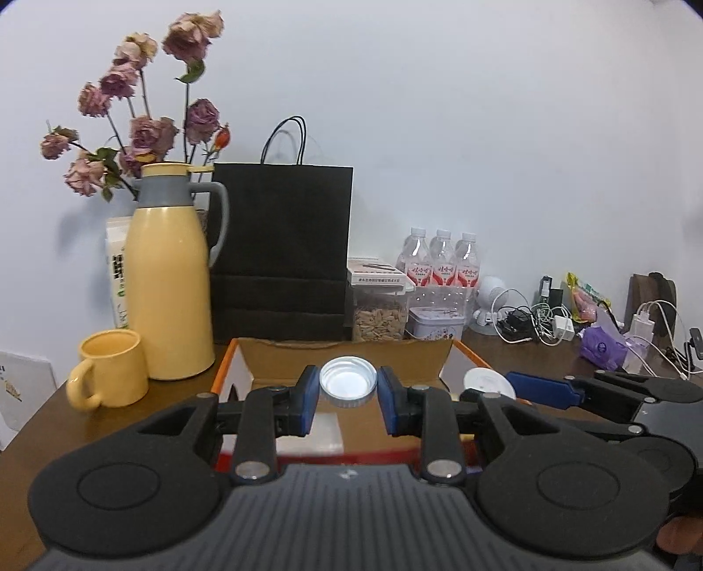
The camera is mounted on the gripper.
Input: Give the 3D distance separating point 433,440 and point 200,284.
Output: About 44.3 centimetres
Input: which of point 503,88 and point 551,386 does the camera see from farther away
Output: Point 503,88
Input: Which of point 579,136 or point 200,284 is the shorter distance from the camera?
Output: Point 200,284
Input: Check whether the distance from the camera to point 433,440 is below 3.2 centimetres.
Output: Nope
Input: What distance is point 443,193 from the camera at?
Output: About 69.5 centimetres
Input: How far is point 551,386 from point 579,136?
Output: About 93.0 centimetres
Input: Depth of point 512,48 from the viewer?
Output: About 61.5 centimetres
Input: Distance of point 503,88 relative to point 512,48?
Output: About 14.6 centimetres
